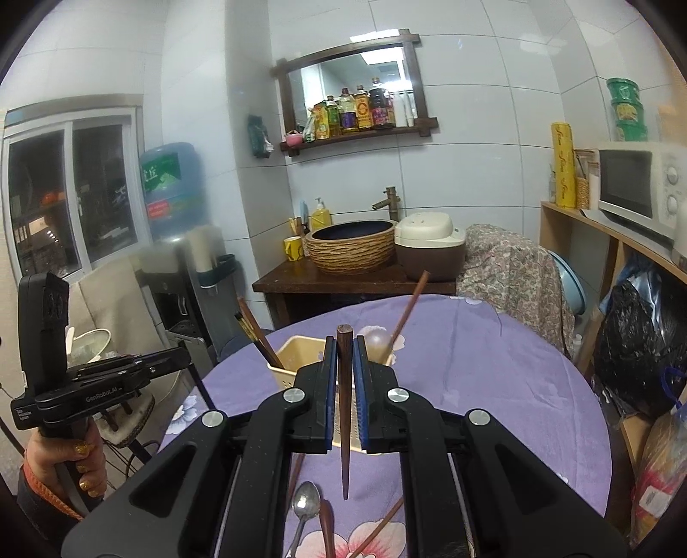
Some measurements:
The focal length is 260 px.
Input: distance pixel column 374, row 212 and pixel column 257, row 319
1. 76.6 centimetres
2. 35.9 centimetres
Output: 1. 76.6 centimetres
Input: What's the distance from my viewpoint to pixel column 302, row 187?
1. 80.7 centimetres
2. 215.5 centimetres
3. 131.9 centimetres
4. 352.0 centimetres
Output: 3. 131.9 centimetres
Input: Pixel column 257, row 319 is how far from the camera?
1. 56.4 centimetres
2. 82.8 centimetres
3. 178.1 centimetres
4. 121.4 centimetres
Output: 4. 121.4 centimetres
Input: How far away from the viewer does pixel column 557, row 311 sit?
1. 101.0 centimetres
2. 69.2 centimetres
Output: 2. 69.2 centimetres
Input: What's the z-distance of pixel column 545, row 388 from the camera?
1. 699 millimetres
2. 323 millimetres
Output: 2. 323 millimetres
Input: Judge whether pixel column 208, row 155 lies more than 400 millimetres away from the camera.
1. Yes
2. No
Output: 1. Yes
